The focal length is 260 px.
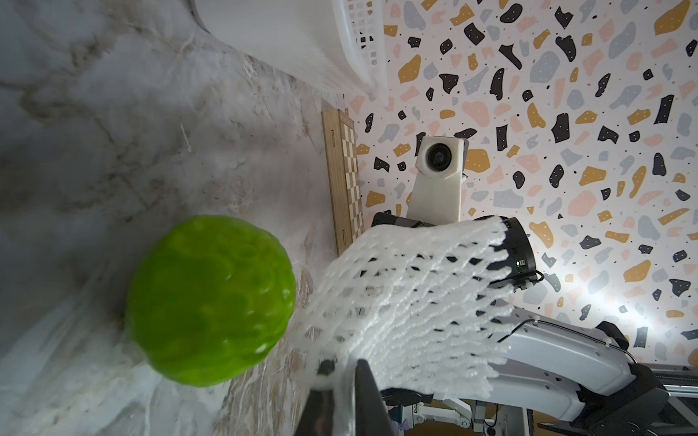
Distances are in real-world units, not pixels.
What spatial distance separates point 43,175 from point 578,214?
83.4 cm

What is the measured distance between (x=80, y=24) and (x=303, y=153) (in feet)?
0.76

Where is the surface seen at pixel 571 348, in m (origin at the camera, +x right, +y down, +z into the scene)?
(0.268, 0.148, 0.314)

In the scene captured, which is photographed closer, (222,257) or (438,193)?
(222,257)

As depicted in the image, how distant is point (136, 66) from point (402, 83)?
22.97 inches

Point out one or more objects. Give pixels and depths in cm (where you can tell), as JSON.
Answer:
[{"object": "apple", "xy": [207, 301], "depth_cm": 10.1}, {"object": "net", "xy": [416, 297]}]

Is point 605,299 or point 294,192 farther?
point 605,299

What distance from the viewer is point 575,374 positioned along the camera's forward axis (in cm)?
32.5

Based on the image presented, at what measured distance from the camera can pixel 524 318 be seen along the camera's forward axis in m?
0.33

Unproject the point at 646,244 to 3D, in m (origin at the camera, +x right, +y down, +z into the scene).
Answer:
(0.687, 0.058, 0.606)

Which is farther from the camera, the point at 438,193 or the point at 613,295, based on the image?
the point at 613,295

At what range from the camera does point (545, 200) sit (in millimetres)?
625

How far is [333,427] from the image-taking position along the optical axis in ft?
0.22

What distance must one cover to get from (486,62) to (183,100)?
0.64 m

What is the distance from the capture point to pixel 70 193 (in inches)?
4.04

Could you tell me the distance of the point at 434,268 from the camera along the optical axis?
0.338 feet

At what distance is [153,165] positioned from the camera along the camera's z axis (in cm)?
13.7

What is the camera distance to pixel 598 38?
1.783 ft
